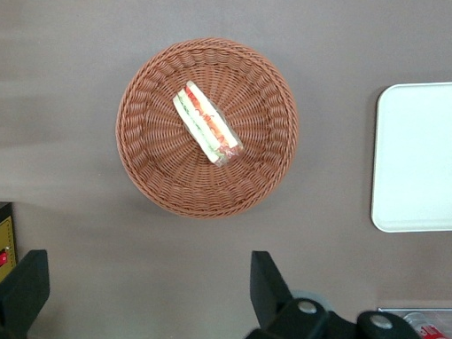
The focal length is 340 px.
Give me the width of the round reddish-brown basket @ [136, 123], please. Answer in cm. About 29.3 cm.
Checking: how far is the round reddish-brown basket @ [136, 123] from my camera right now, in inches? Close to 23.2 in.
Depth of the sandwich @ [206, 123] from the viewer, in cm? Roughly 51.2 cm.
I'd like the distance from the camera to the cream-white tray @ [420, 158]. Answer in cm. About 60.1 cm from the camera.
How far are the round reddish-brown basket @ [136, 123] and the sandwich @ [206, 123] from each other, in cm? Estimated: 13.7 cm.
